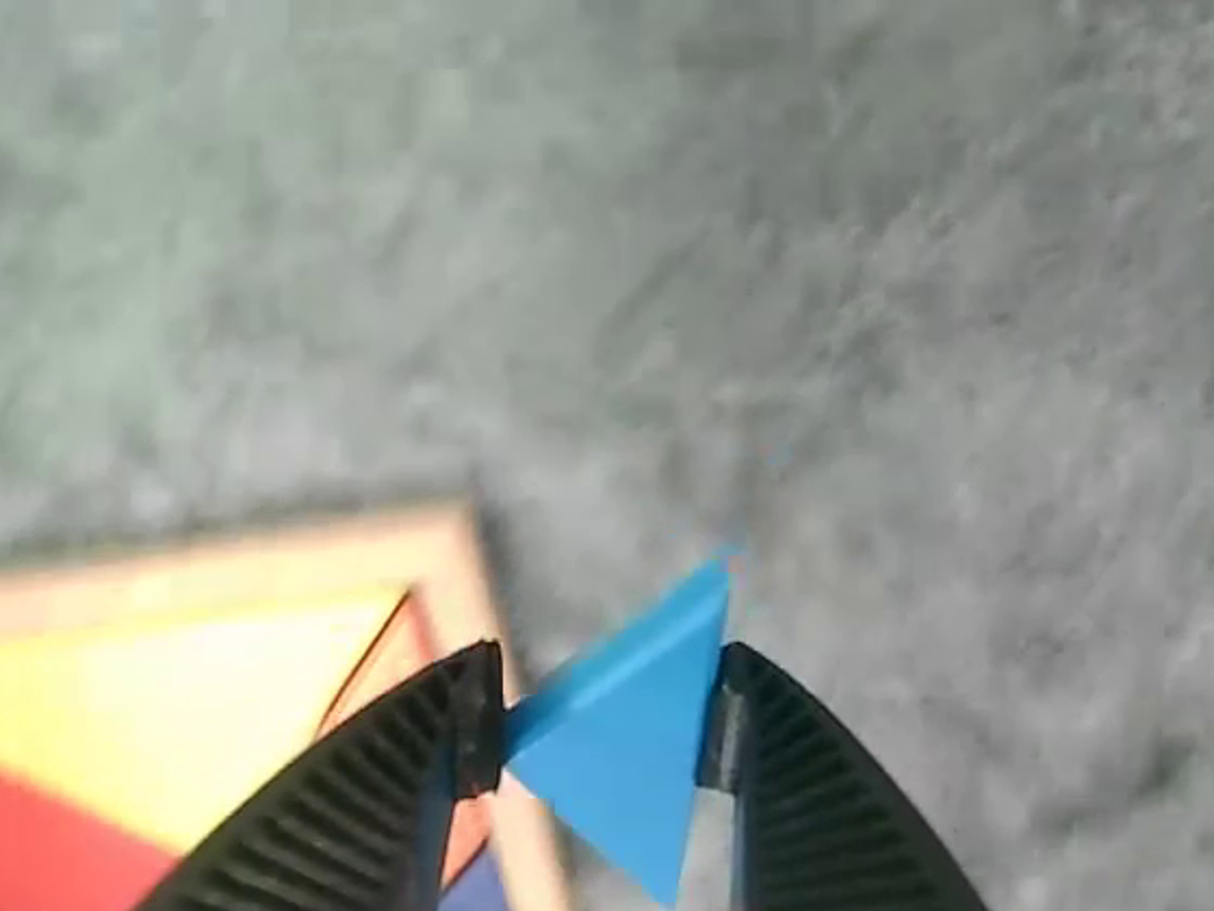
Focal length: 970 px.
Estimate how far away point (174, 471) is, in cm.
15.2
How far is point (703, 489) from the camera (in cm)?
15.1
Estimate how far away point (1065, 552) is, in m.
0.155
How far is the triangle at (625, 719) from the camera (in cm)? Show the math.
True size ≈ 2.3 cm
Endpoints: (521, 700), (702, 733)
Size in pixels = sqrt((702 - 521)^2 + (733 - 700)^2) = 184 px
Depth = focal length * true size / size in pixels = 970 * 2.3 / 184 = 12.1 cm
